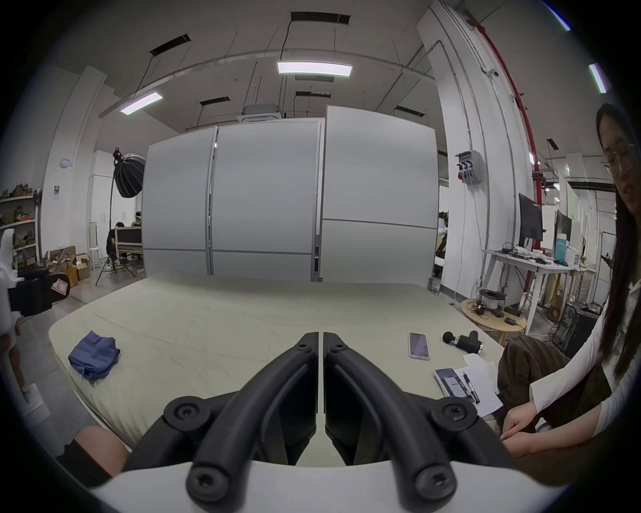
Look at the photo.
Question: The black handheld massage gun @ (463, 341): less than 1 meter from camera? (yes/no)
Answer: yes

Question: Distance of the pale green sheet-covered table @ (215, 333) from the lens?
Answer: ~0.595 meters

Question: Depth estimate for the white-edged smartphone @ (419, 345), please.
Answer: ~0.581 meters

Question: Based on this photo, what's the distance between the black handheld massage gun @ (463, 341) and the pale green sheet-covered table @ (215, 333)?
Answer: ~0.925 meters

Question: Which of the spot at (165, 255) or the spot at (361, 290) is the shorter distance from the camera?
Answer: the spot at (361, 290)

